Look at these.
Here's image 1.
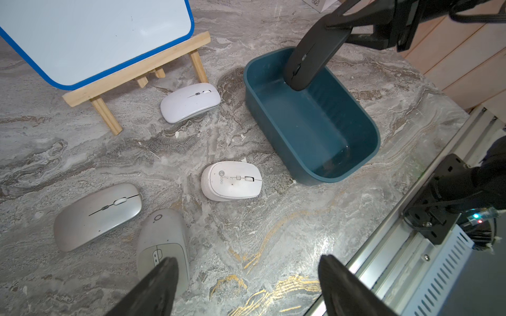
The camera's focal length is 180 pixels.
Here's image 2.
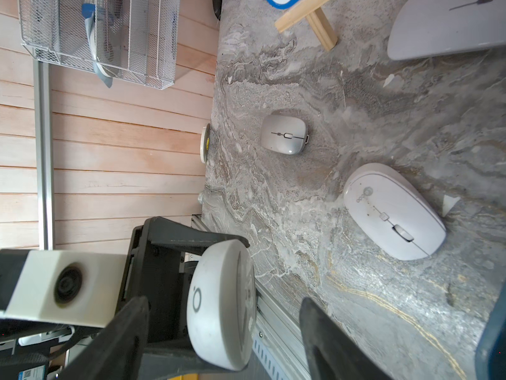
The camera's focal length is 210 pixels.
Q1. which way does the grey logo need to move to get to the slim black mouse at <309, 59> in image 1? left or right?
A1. Right

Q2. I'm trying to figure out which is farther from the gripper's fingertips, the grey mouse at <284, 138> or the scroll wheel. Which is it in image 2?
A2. The grey mouse

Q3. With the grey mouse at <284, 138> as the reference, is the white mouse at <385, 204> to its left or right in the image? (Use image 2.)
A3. Right

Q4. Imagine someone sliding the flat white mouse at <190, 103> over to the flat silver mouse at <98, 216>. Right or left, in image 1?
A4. Left

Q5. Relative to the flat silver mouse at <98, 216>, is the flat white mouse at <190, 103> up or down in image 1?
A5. Up

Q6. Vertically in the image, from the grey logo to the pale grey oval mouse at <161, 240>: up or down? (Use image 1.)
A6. Down

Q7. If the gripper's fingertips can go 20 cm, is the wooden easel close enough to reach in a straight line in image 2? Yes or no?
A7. No

